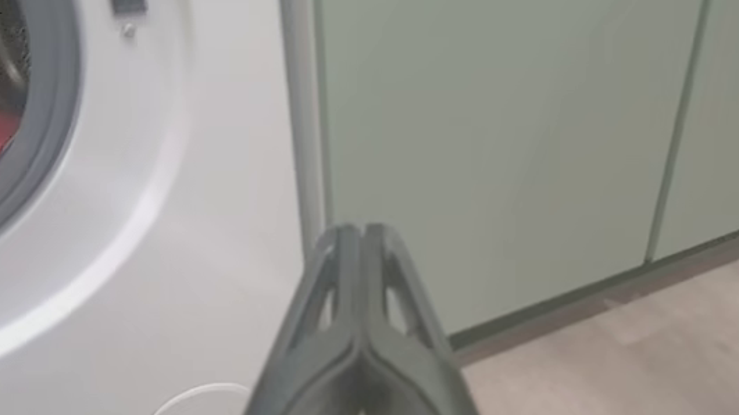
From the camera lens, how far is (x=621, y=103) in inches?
27.28

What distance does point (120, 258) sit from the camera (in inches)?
20.58

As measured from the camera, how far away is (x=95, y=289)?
525 mm

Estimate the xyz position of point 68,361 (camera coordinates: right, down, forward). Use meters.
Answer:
(-0.239, 0.123, 0.546)

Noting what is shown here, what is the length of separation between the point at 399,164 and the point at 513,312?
290mm

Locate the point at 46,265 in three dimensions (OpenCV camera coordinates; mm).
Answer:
(-245, 44, 520)

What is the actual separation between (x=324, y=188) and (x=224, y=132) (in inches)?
4.42

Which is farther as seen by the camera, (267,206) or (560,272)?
(560,272)

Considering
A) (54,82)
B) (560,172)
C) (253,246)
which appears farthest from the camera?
(560,172)

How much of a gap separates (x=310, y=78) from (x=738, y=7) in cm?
47.7

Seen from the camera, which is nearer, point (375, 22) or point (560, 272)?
point (375, 22)

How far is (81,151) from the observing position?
1.610 feet

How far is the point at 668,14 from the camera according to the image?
2.175ft

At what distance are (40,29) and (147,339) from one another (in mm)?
258

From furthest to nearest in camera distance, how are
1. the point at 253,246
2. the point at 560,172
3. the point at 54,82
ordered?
the point at 560,172 > the point at 253,246 > the point at 54,82

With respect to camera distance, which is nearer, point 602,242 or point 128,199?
point 128,199

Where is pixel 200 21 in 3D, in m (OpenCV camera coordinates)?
(-0.113, -0.125, 0.460)

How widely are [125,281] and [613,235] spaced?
542 mm

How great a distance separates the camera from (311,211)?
0.595 m

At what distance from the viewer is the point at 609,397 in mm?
863

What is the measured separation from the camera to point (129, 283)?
535 mm

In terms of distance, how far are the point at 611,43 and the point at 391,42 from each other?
241mm

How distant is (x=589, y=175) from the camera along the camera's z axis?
0.724 m
